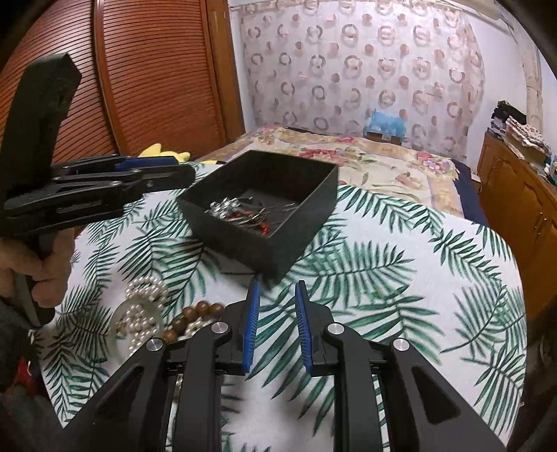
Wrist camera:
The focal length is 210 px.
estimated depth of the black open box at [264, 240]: 15.0 cm
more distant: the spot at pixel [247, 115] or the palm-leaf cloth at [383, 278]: the spot at pixel [247, 115]
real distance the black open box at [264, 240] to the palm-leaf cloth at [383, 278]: 11.3 cm
